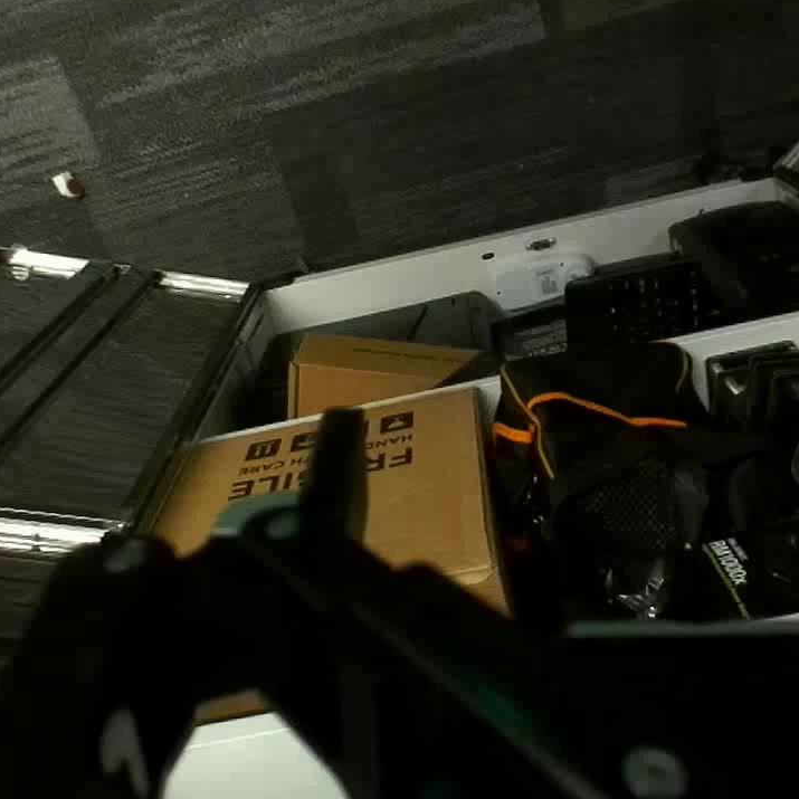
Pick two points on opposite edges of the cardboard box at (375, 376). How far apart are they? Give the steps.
Physical size ~ 18.9 cm
Endpoints: (288, 376), (449, 376)
Apparent size = 449 - 288 = 161 px
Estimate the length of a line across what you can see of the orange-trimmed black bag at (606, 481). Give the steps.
Physical size ~ 19.5 cm
Endpoints: (498, 482), (719, 480)
Apparent size = sqrt((719 - 498)**2 + (482 - 480)**2) = 221 px
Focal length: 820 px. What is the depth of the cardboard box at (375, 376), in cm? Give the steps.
Depth = focal length * physical size / apparent size = 820 * 18.9 / 161 = 96.3 cm
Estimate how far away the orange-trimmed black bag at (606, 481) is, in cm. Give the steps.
Depth = focal length * physical size / apparent size = 820 * 19.5 / 221 = 72.4 cm
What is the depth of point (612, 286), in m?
1.015
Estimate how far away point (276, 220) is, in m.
1.331
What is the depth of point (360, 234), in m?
1.346
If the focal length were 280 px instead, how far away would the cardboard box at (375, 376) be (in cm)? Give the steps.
Depth = focal length * physical size / apparent size = 280 * 18.9 / 161 = 32.9 cm
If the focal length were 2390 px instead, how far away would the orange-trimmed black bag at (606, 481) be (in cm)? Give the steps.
Depth = focal length * physical size / apparent size = 2390 * 19.5 / 221 = 210.9 cm
